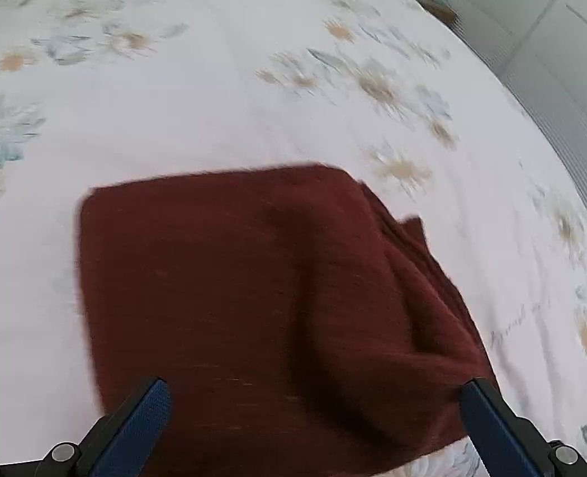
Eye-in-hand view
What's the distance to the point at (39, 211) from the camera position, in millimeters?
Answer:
I'd estimate 246 millimeters.
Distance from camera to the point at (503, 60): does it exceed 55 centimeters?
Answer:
yes
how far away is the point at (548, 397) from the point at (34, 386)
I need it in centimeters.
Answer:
Just about 46.4 centimeters.
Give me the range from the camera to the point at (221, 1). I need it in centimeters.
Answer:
51.2 centimeters, roughly.
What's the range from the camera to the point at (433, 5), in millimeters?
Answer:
I'd say 1271 millimeters.
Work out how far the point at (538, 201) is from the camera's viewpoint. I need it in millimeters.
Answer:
The point at (538, 201) sits about 408 millimeters away.
